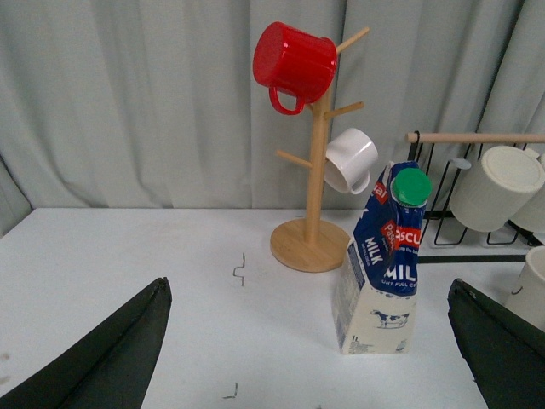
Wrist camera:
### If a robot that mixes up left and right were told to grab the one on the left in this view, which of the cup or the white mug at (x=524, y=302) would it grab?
the white mug

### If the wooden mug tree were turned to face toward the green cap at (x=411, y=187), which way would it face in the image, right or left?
right

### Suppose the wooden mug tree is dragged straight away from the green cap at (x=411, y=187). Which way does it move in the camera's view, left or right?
left

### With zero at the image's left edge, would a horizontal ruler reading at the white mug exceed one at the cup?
yes

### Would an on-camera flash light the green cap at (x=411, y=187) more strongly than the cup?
yes

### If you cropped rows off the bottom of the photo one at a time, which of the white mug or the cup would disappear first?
the white mug

